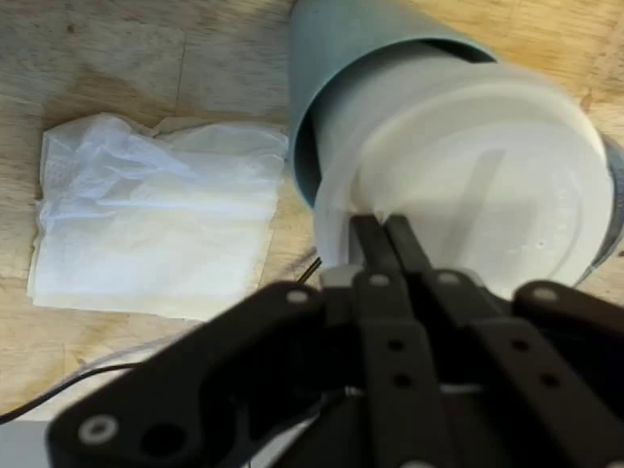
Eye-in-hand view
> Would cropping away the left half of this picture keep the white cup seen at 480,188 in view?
yes
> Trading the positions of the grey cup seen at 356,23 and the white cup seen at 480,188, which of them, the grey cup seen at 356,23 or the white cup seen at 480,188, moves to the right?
the grey cup
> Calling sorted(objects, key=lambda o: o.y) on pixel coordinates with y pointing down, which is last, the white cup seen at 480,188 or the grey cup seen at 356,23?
the white cup
